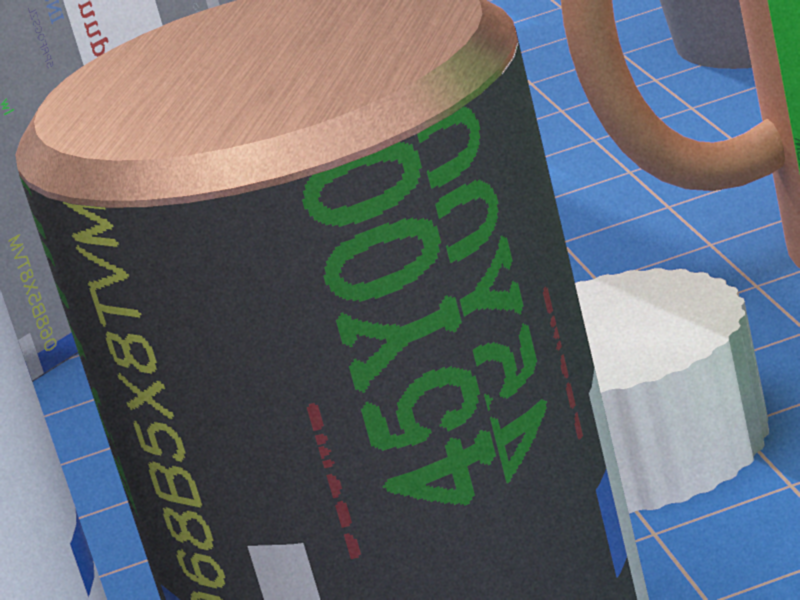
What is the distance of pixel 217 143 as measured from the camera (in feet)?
1.034

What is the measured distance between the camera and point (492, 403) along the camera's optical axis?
0.332m

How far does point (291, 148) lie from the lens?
1.021ft

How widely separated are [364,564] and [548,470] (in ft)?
0.099

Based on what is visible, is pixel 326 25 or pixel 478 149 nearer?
pixel 478 149

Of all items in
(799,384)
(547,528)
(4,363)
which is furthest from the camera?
(799,384)

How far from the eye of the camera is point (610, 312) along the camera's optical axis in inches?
17.28

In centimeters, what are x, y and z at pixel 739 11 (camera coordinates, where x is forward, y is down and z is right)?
(59.3, -7.1, 8.4)

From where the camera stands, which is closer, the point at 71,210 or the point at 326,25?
the point at 71,210

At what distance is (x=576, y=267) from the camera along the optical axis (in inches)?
20.46

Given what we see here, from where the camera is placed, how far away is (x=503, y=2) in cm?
69.6

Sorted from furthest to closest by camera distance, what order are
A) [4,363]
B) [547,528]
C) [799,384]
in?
[799,384] > [547,528] > [4,363]

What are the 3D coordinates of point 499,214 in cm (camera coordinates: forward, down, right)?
(32.8, -1.2, 1.4)

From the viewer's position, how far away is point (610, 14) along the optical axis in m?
0.462

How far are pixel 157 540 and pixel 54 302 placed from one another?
192 millimetres

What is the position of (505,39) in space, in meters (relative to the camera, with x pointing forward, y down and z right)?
(0.334, -0.036, 0.015)

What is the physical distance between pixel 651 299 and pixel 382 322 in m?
0.129

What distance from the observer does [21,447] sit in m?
0.316

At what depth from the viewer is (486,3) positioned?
0.345m

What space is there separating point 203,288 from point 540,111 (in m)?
0.302

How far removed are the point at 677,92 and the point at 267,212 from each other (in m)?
0.302

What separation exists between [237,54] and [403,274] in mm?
49
